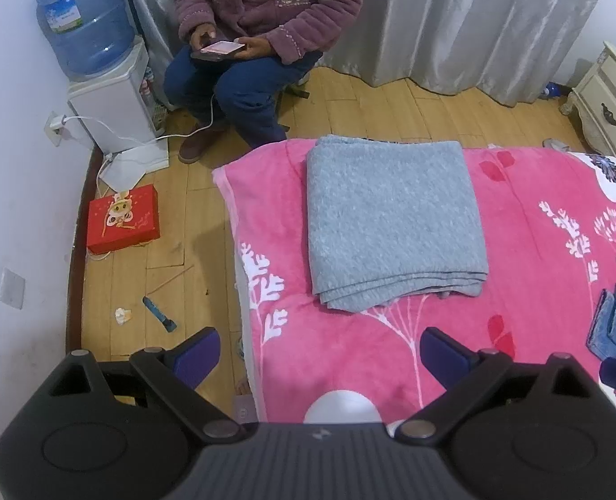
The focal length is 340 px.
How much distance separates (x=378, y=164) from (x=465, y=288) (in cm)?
20.9

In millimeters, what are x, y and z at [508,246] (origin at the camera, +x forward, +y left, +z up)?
(469, -321, 6)

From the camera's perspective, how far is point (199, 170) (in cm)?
107.7

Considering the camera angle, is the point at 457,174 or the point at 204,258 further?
the point at 204,258

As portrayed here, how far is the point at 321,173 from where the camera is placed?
1.435 ft

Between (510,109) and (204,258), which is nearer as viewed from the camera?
(204,258)

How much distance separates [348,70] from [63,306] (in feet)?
4.521

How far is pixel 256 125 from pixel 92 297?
73.4cm

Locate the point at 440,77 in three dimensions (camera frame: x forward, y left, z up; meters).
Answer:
(1.200, -0.555, 0.732)

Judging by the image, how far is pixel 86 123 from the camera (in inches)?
36.12

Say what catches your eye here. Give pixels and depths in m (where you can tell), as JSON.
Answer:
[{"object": "seated person", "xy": [264, 37], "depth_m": 0.676}, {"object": "red box", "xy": [122, 218], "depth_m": 0.938}, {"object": "pink flowered bedspread", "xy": [541, 288], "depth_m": 0.447}, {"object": "water dispenser", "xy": [102, 82]}, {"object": "folded grey garment", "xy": [391, 220], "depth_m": 0.425}]

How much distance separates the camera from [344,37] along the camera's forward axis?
1123mm

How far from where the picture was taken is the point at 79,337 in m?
0.841

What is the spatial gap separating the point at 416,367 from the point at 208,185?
2.913 ft

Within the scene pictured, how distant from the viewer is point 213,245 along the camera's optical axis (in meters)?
0.982

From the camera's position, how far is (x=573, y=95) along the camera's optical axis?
1.165m

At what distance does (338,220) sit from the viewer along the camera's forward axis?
0.425m
